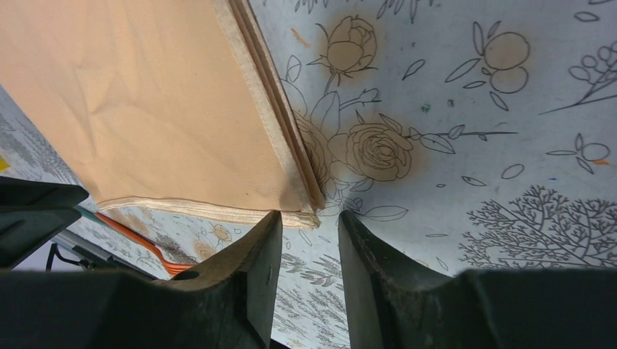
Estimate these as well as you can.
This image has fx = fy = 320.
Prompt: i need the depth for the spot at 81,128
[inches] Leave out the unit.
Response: 9.0

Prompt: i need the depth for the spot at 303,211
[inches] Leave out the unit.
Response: 6.1

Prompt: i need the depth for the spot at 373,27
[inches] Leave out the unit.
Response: 3.7

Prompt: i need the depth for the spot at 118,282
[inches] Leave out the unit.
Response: 1.3

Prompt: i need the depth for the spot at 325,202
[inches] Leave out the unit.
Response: 6.0

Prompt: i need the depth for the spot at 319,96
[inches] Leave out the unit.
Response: 4.7

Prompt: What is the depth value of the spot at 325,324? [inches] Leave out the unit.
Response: 9.3

